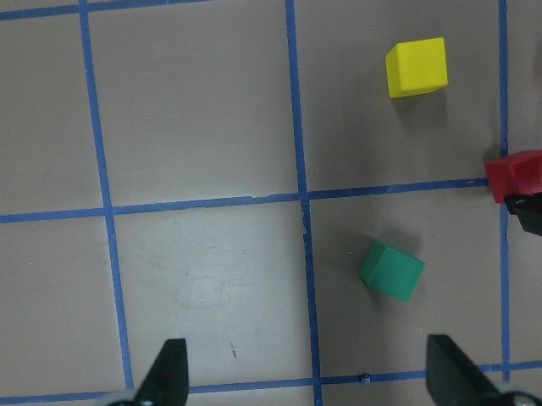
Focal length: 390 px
Prompt: Camera-to-surface at x=428, y=341 range in m? Roughly is fine.
Response: Maybe 0.14 metres.

Prompt: Under 0.9 metres from the camera, the surface at x=384, y=100? Write 1 for yes and 0 for no.
Response: 1

Prompt: Let me know whether the surface at x=168, y=93 is farther from the camera than 0.6 metres. Write 1 for yes and 0 for no.
Response: 0

Prompt: From the camera, how far is the surface at x=218, y=265 in m? Roughly is fine.
Response: It's 0.49 metres away.

Prompt: Calculate the distance from the surface at x=379, y=164 to the surface at x=284, y=161. I need it in m. Roughly is fine.
Response: Around 0.11 metres.

